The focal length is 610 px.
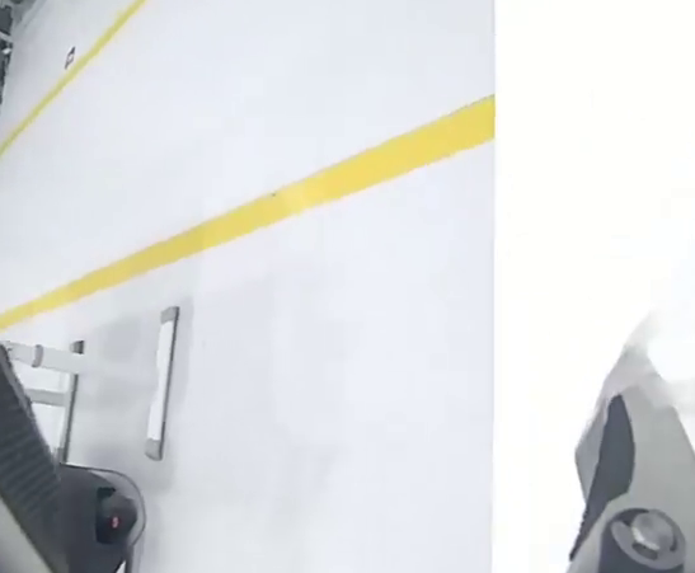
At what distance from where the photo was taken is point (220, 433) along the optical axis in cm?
160.0

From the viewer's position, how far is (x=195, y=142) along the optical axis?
2088mm

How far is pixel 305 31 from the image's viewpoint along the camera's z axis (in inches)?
70.15

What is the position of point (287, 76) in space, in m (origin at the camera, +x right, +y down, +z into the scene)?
(-0.174, -0.610, 1.791)

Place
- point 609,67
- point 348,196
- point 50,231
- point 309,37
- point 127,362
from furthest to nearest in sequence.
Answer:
point 50,231
point 127,362
point 309,37
point 348,196
point 609,67

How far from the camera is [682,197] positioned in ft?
1.217

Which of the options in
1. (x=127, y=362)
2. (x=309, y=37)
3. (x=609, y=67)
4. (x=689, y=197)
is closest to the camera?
(x=689, y=197)

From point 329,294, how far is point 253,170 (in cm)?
55.7

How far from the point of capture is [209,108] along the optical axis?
2.083 metres

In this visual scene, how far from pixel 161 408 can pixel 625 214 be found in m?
1.646

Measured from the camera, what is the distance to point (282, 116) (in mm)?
1763

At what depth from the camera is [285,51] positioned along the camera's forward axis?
1.832 m

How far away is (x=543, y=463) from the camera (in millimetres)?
383

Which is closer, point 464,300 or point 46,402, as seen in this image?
point 464,300

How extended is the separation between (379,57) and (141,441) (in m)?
1.325

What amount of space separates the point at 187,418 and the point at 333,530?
0.650 m

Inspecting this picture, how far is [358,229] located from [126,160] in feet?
4.738

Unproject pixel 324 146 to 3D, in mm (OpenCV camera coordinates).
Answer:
(-60, -362, 1600)

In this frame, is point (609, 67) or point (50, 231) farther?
point (50, 231)

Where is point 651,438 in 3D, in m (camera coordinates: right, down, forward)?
(0.049, 0.024, 0.098)

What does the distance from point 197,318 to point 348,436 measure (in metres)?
0.725

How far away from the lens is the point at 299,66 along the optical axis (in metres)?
1.767
